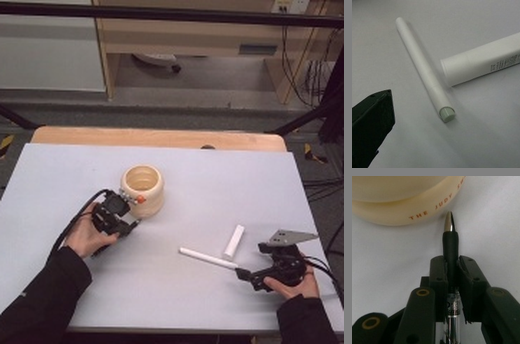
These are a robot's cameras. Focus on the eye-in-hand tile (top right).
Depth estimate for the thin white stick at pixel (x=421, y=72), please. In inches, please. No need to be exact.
It's about 6 inches away.

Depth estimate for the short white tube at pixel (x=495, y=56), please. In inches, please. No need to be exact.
It's about 5 inches away.

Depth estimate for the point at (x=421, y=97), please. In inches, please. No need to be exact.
It's about 5 inches away.

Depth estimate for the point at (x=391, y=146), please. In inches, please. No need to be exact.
It's about 5 inches away.

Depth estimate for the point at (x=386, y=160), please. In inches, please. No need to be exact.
It's about 5 inches away.

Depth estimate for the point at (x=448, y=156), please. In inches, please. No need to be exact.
It's about 4 inches away.

